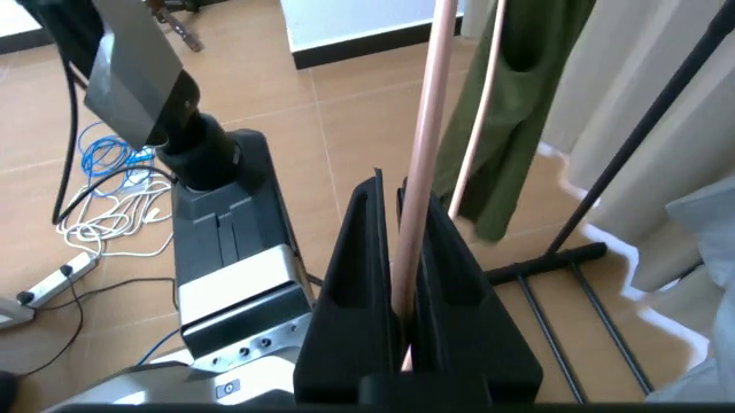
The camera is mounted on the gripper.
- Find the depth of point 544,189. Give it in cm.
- 132.2 cm
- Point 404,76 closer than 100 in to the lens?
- yes
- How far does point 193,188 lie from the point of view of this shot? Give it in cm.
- 49.9 cm
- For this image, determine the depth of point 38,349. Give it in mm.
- 1181 mm
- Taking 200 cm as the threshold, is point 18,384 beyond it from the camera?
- no
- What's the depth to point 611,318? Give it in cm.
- 105.5 cm
